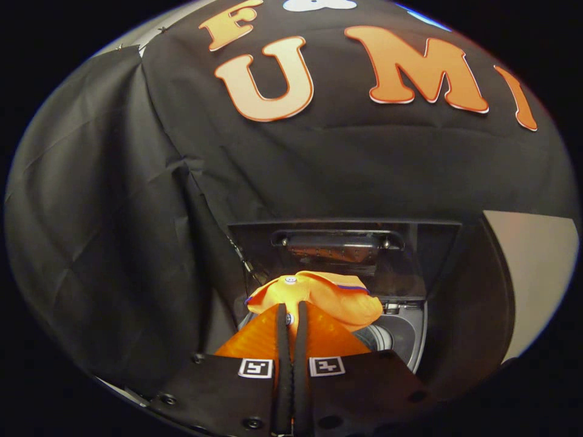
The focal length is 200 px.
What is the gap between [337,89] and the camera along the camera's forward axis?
417mm

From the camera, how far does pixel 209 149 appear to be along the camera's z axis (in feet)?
2.248

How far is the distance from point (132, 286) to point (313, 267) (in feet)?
2.259

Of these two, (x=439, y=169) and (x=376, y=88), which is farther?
(x=439, y=169)

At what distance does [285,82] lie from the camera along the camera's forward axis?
44.4 centimetres

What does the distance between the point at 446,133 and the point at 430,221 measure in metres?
0.410

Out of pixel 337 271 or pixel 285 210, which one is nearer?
pixel 337 271

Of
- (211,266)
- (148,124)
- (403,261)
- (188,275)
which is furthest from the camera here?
(211,266)

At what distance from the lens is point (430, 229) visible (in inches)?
8.41

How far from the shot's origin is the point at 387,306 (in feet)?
1.067

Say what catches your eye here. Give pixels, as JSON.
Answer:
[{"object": "orange garment", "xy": [323, 297]}, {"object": "pale panel", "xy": [535, 267]}]

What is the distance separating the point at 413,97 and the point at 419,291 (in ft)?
1.742

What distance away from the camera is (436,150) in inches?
16.62

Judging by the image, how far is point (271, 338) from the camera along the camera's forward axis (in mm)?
88

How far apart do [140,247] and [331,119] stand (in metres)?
0.805

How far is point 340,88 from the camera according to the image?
1.350 feet

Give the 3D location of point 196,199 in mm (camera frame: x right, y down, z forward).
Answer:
(-385, -92, 742)

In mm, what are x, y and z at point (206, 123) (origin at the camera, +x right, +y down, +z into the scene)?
(-322, -417, 625)
